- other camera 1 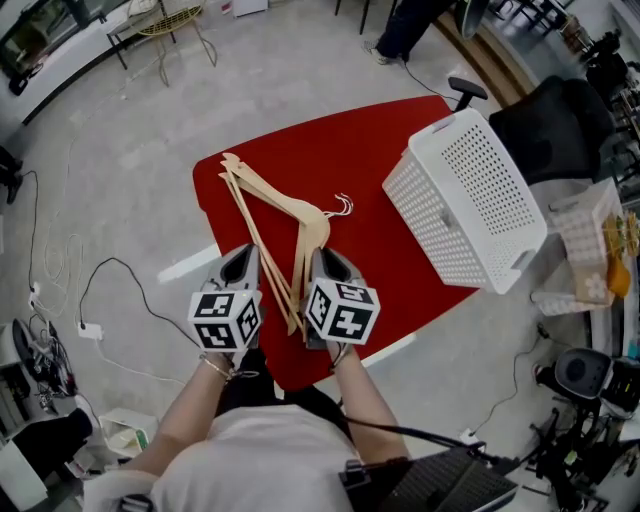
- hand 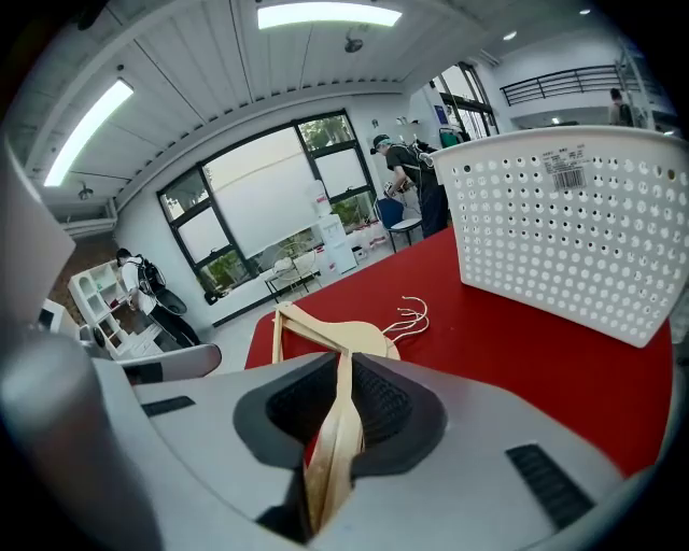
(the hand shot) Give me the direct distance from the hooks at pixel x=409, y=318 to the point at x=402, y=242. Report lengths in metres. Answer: Best guess: 2.58 m.
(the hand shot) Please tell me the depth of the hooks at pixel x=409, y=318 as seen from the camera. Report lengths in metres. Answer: Its depth is about 0.24 m.
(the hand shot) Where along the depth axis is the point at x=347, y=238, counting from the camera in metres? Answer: Close to 2.33 m.
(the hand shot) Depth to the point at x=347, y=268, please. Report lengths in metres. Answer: Approximately 2.46 m.
